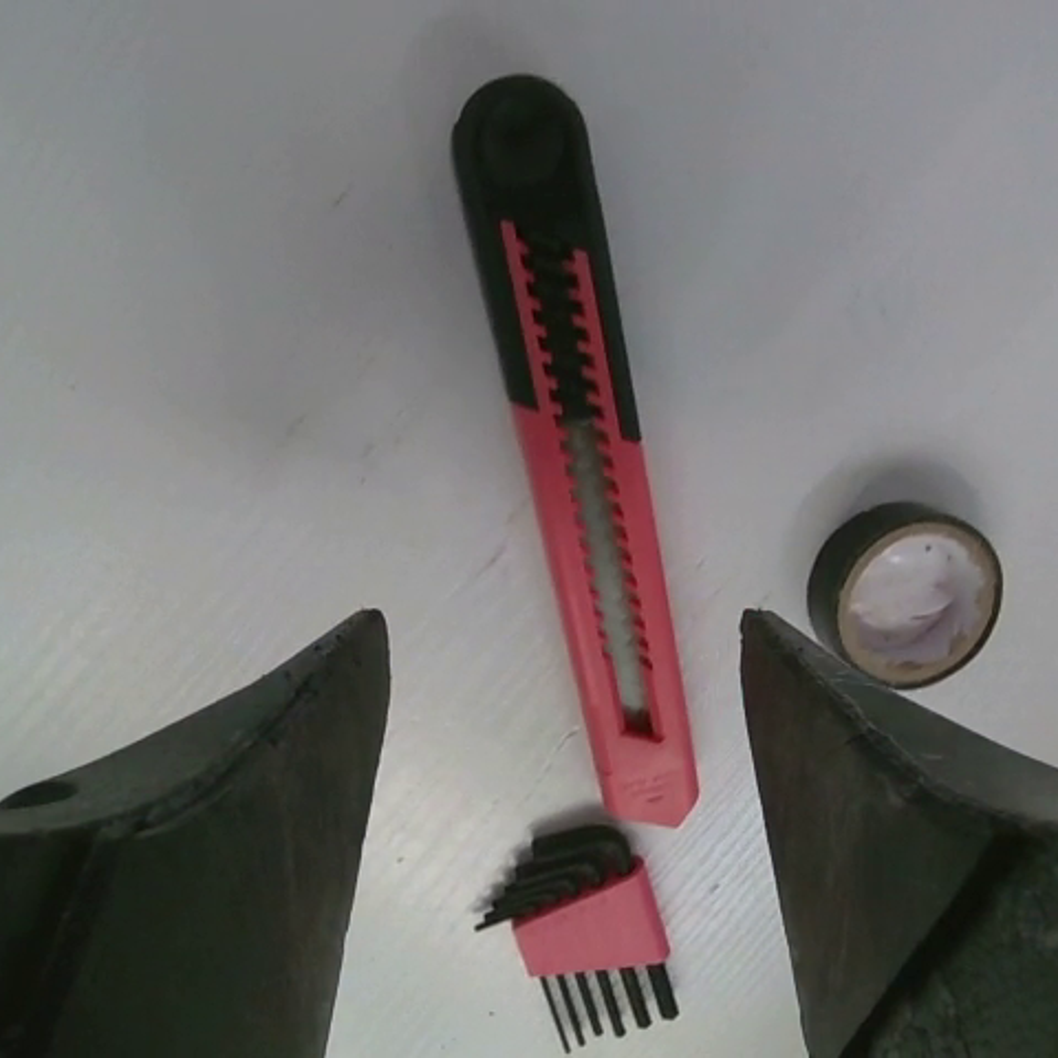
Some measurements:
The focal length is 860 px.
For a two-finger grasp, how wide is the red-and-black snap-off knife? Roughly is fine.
2 cm
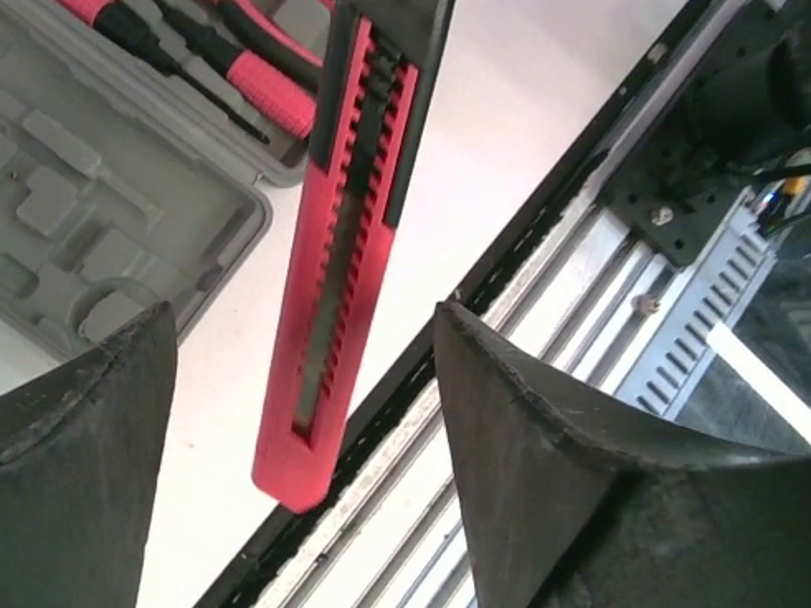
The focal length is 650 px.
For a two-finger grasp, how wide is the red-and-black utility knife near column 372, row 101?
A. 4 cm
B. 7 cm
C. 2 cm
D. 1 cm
C
